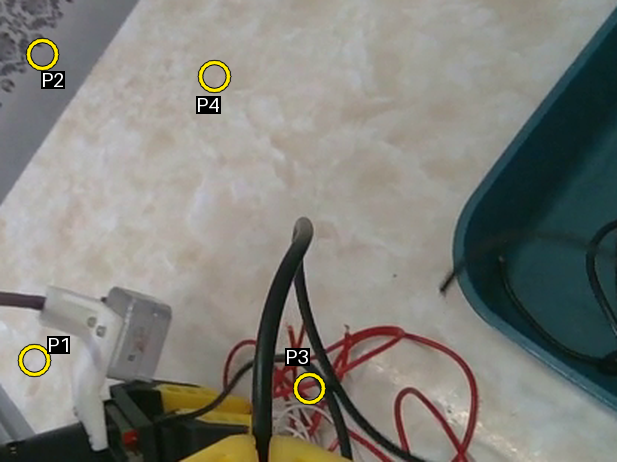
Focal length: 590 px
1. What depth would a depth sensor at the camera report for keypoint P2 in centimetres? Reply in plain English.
Estimated at 62.4cm.
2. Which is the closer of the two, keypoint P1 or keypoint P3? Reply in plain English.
The closer one is keypoint P3.
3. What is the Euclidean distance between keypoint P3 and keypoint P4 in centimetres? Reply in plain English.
Close to 30.0cm.
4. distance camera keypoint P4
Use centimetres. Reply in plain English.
52.5cm or so.
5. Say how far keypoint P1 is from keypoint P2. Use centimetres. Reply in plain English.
34.1cm or so.
